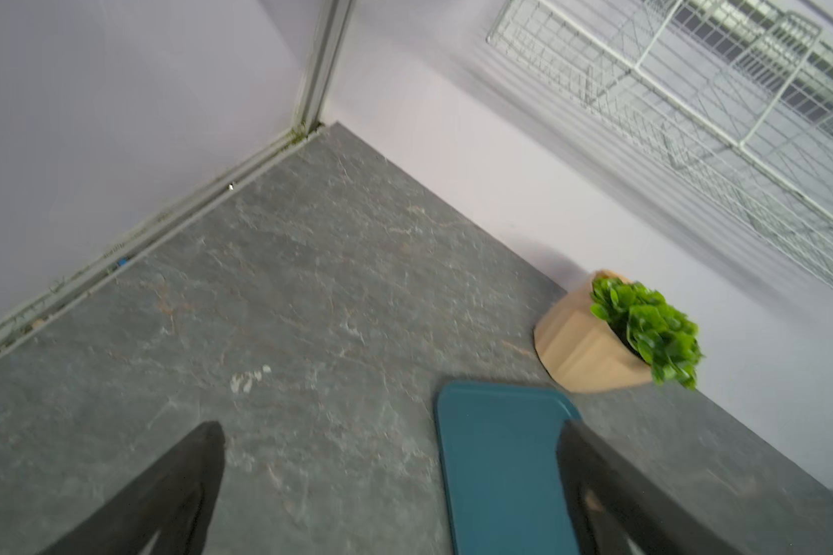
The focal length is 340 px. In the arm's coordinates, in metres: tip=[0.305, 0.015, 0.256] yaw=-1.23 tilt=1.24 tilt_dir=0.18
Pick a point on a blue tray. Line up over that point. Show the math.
Blue tray: pixel (499, 422)
Spot straight below the gripper: (247, 525)
Gap right in the picture: about 0.254 m
Gap up in the picture: about 0.097 m
Picture right, in the arm's axes = (cos(yaw), sin(yaw)) = (cos(-1.23), sin(-1.23)) = (0.334, -0.942)
Picture up, in the arm's axes = (-sin(yaw), cos(yaw)) = (0.942, 0.334)
Move = gap right * picture right + gap up * picture up = 0.254 * (0.334, -0.942) + 0.097 * (0.942, 0.334) = (0.176, -0.207) m
Target = tip + move = (0.305, 0.015) + (0.176, -0.207) = (0.481, -0.192) m
Length of the move = sqrt(0.176^2 + (-0.207)^2) = 0.272 m
Lined up before moving (within 0.02 m)? 0.272 >= 0.02, so no
